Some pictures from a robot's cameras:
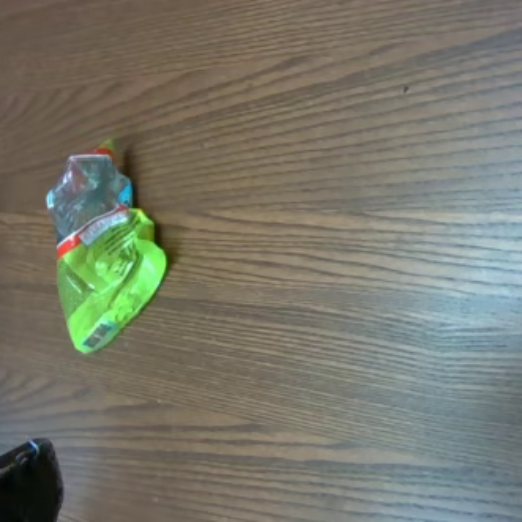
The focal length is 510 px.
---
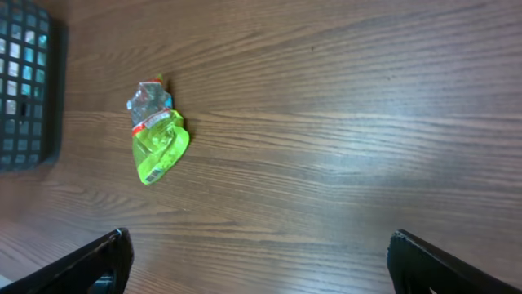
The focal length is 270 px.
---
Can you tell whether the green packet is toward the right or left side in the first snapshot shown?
left
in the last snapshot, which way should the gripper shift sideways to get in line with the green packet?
left
